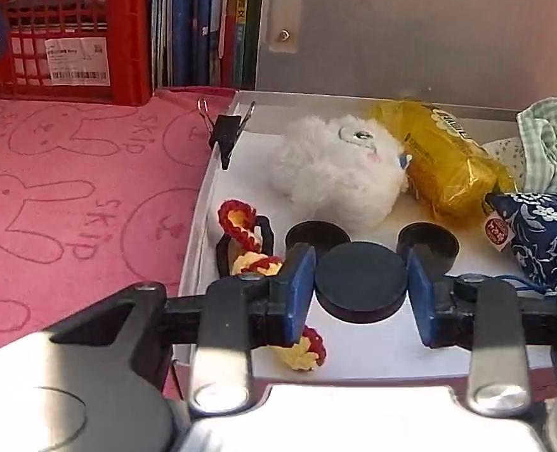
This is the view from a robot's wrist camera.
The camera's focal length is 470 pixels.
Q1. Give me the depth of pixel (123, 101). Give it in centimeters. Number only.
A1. 37.6

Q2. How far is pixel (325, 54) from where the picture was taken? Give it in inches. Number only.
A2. 13.5

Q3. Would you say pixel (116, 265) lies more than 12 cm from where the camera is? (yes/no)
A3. Yes.

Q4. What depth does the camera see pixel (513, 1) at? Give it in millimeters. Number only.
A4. 318

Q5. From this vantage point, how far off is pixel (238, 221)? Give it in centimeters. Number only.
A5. 23.3

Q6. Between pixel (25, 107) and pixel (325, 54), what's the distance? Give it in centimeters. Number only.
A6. 26.4

